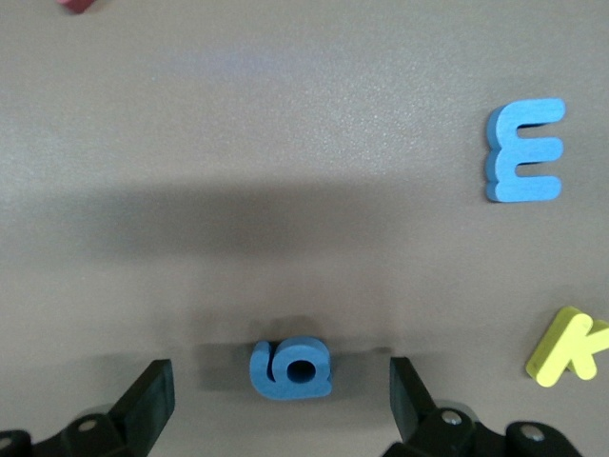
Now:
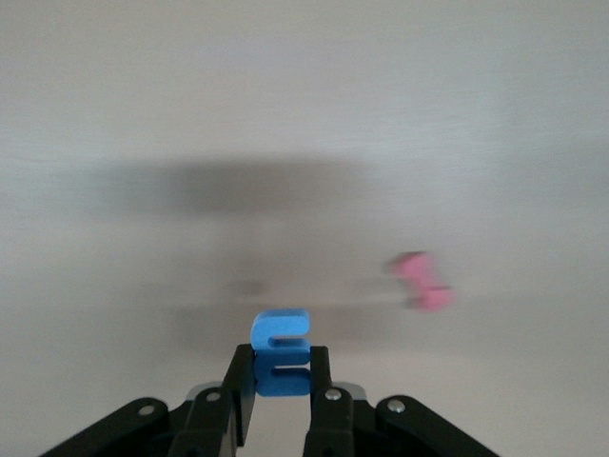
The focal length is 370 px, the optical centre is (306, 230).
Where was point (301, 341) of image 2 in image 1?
moved
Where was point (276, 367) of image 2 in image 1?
moved
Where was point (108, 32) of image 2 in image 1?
out of view
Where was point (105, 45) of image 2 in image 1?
out of view
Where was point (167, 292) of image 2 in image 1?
out of view
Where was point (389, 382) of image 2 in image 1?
[117, 125]
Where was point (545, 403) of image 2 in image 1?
[354, 128]
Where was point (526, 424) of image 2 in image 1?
[332, 167]
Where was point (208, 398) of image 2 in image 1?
on the gripper
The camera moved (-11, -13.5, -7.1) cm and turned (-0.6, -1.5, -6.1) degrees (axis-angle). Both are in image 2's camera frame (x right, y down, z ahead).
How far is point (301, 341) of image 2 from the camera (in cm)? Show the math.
Same point in image 1: it moved, so can't triangulate
Depth by eye ≈ 15.5 cm
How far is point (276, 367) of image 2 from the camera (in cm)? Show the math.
Same point in image 1: it moved, so can't triangulate
Depth by eye ≈ 15.5 cm
